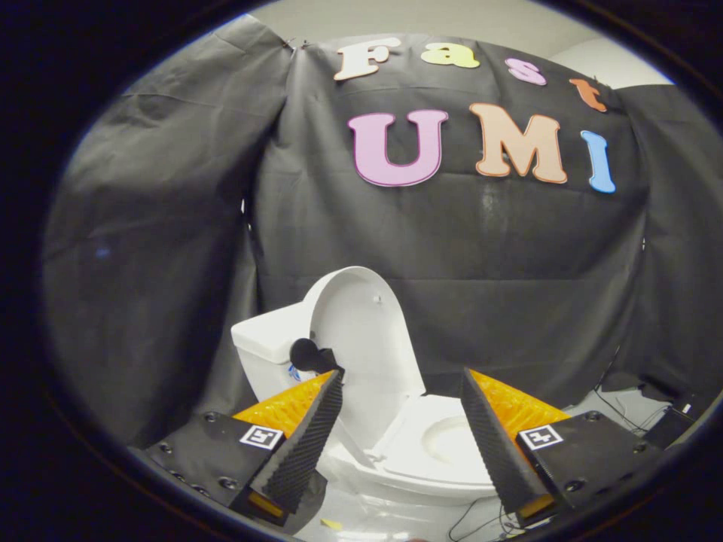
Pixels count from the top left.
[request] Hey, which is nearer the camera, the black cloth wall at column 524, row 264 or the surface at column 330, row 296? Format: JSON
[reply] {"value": "surface at column 330, row 296"}
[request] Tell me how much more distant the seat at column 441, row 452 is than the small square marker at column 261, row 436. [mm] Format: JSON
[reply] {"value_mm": 300}
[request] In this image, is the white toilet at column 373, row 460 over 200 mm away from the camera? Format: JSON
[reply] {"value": true}
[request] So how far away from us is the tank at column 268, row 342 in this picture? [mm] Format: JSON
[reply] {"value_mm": 308}
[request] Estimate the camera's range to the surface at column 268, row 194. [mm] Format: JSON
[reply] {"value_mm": 769}
